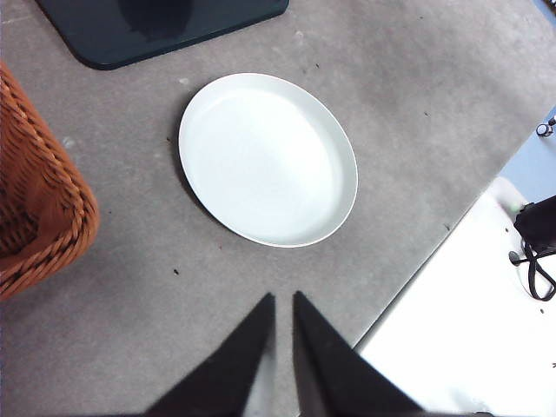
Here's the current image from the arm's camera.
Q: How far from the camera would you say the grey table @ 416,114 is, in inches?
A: 20.8 in
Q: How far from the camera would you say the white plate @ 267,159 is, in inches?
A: 15.6 in
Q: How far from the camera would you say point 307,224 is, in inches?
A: 15.3 in
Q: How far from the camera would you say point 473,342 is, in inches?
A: 16.8 in
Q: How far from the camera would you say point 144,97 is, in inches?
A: 14.4 in
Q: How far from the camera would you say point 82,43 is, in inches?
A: 13.8 in
